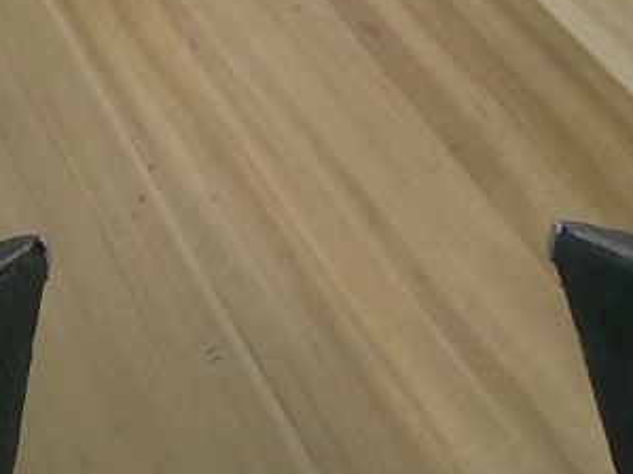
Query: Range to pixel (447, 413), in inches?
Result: around 9 inches
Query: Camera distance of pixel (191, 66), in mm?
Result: around 280 millimetres
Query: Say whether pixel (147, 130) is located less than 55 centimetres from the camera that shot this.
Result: yes
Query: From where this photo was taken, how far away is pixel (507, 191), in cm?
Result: around 26 centimetres
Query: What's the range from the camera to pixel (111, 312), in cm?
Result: around 24 centimetres
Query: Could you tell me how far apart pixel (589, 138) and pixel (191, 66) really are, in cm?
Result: around 13 centimetres
